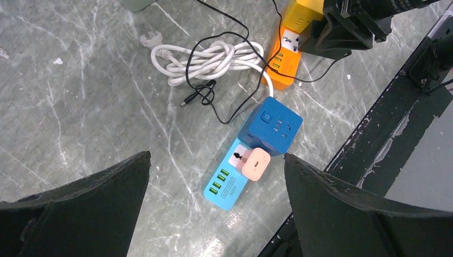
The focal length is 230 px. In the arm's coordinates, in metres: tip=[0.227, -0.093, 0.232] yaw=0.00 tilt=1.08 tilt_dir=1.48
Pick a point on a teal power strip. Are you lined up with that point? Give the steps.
Teal power strip: pixel (227, 183)
Where the gripper would land if lowered straight down: (197, 165)
Gap right in the picture ≈ 0.043 m
Gap up in the picture ≈ -0.025 m
Picture right, in the arm's axes = (cos(yaw), sin(yaw)) = (cos(0.00), sin(0.00)) = (1.000, 0.000)
Picture up, in the arm's axes = (-sin(yaw), cos(yaw)) = (0.000, 1.000)
Move = gap right * picture right + gap up * picture up = 0.043 * (1.000, 0.000) + (-0.025) * (0.000, 1.000) = (0.043, -0.025) m
Target = tip + move = (0.227, -0.093) + (0.043, -0.025) = (0.270, -0.118) m
Distance to move = sqrt(0.043^2 + (-0.025)^2) = 0.050 m
Lined up (within 0.02 m)? 0.050 >= 0.02, so no
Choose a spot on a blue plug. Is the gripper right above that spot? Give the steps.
Blue plug: pixel (268, 132)
Where the gripper would land if lowered straight down: (197, 165)
Gap right in the picture ≈ 0.084 m
Gap up in the picture ≈ 0.042 m
Picture right, in the arm's axes = (cos(yaw), sin(yaw)) = (cos(0.00), sin(0.00)) = (1.000, 0.000)
Picture up, in the arm's axes = (-sin(yaw), cos(yaw)) = (0.000, 1.000)
Move = gap right * picture right + gap up * picture up = 0.084 * (1.000, 0.000) + 0.042 * (0.000, 1.000) = (0.084, 0.042) m
Target = tip + move = (0.227, -0.093) + (0.084, 0.042) = (0.311, -0.051) m
Distance to move = sqrt(0.084^2 + 0.042^2) = 0.094 m
Lined up (within 0.02 m)? 0.094 >= 0.02, so no
